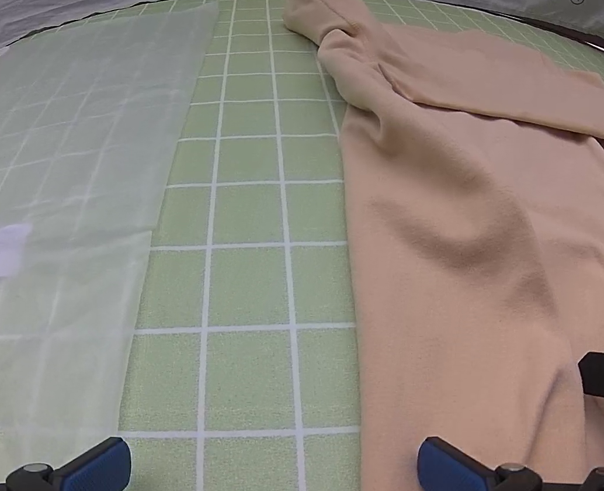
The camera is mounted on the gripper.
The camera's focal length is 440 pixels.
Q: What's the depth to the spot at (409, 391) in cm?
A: Approx. 16.1 centimeters.
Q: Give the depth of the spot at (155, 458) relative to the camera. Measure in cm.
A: Approx. 14.4 centimeters.
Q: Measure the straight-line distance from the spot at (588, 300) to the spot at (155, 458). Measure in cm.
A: Approx. 22.6 centimeters.
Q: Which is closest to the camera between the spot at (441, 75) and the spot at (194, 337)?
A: The spot at (194, 337).
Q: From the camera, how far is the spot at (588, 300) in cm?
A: Approx. 20.0 centimeters.
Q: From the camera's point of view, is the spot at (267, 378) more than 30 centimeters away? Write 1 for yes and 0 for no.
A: 0
